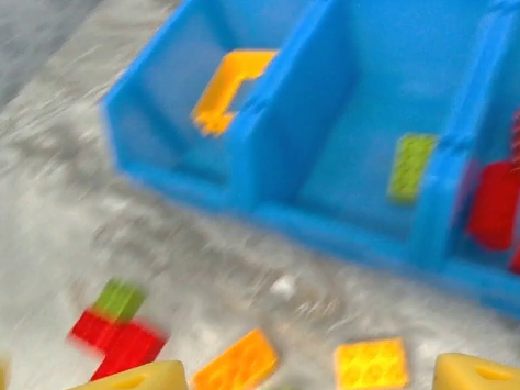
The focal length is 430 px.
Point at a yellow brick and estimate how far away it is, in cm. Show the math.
Location: (370, 367)
Opposite edges: (335, 369), (406, 362)
Apparent size = √((406 − 335)² + (369 − 362)²) = 71 px
Real size ≈ 5.1 cm
Depth = focal length × real size ÷ apparent size = 430 × 5.1 ÷ 71 = 30.9 cm
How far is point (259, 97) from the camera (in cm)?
33.6
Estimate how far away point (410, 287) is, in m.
0.347
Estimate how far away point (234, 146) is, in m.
0.327
